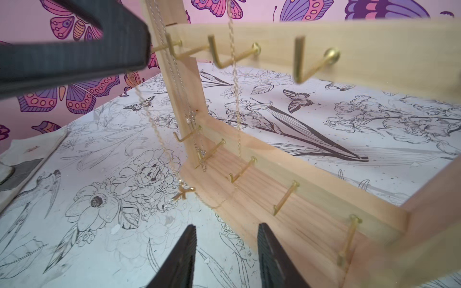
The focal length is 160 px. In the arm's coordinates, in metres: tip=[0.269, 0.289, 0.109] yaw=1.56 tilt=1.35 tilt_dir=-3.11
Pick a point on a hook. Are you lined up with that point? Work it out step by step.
Hook: at (255, 50)
Where the gripper would land if it went straight down: (243, 280)
Offset right in the picture ≈ 0.027 m
Offset up in the picture ≈ 0.059 m
Picture right, in the arm's axes = (cos(yaw), sin(yaw)) = (cos(1.56), sin(1.56)) = (0.011, 1.000)
Picture up, in the arm's axes = (-sin(yaw), cos(yaw)) = (-1.000, 0.011)
Move = offset right × picture right + offset up × picture up = 0.027 × (0.011, 1.000) + 0.059 × (-1.000, 0.011) = (-0.059, 0.028) m
New position = tip + move = (0.269, 0.289) + (-0.059, 0.028) = (0.210, 0.317) m
Distance to move = √((-0.059)² + 0.028²) = 0.065 m
Lined up (within 0.02 m)? 0.065 ≥ 0.02, so no
